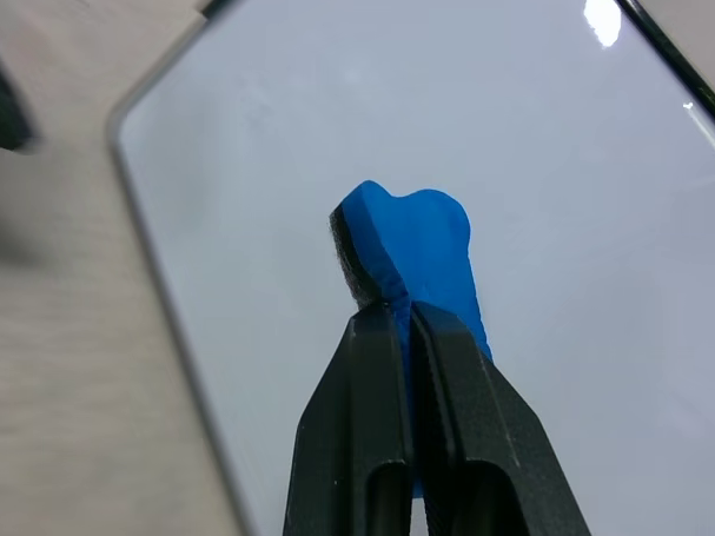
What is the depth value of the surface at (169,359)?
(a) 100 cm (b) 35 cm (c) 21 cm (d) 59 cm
c
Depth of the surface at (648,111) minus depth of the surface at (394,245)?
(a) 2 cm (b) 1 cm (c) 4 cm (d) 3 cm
c
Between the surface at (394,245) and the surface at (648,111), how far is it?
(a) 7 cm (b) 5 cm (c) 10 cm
c
